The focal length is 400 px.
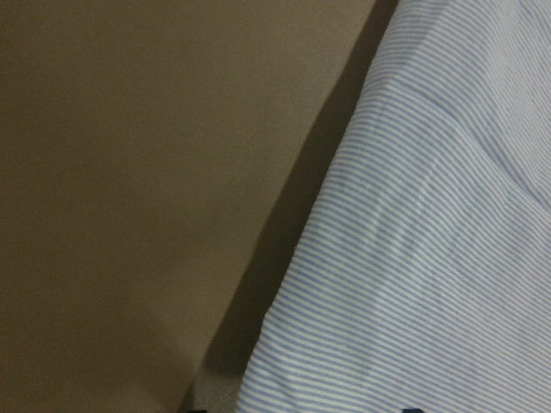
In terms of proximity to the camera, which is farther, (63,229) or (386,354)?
(386,354)

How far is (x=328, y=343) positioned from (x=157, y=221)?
9.1 cm

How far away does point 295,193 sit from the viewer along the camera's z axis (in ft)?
0.579

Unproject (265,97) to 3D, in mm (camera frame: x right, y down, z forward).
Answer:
(-4, -47, 169)

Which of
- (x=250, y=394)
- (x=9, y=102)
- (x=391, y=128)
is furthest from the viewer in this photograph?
(x=391, y=128)

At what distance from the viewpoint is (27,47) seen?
13.6cm

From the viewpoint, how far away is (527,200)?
0.726ft

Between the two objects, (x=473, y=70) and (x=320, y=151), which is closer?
(x=320, y=151)

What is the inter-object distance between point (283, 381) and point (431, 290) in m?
0.084

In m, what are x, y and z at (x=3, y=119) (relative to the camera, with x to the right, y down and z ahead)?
(-0.092, -0.030, 0.134)

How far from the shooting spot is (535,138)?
22.4 cm

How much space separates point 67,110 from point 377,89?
131mm

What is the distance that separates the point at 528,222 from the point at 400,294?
0.093 m

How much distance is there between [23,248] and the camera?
0.452 ft

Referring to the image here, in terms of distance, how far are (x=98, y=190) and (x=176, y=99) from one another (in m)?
0.045

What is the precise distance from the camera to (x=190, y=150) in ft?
0.518

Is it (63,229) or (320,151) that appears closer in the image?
(63,229)

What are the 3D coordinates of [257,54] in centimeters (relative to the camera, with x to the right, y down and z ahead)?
(-0.8, -6.4, 16.7)

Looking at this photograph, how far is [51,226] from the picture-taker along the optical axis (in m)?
0.141

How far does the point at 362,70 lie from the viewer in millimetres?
188

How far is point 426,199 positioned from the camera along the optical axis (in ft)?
0.641

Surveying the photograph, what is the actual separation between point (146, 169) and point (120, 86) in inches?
1.26

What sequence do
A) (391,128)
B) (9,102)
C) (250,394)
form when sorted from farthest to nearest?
(391,128) > (250,394) > (9,102)
